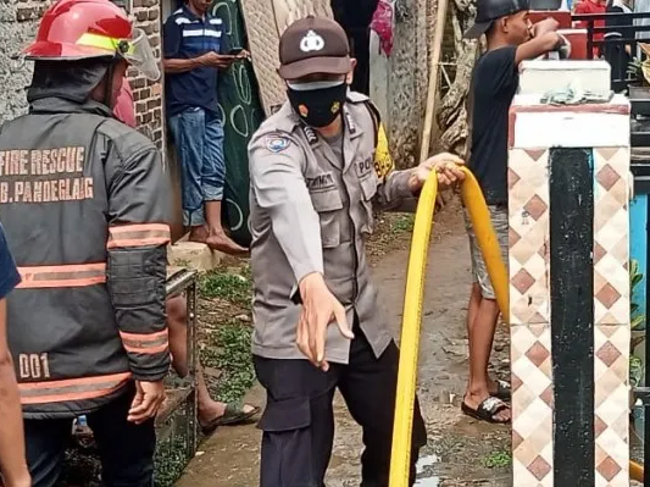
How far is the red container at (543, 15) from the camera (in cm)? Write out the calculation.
Opposite edges: (528, 18), (571, 19)
Real size ~ 24.7 cm
Apparent size = sqrt((571 - 528)**2 + (19 - 18)**2) = 43 px
Focal length ~ 1360 px
Depth = focal length * real size / apparent size = 1360 * 24.7 / 43 = 781.2 cm
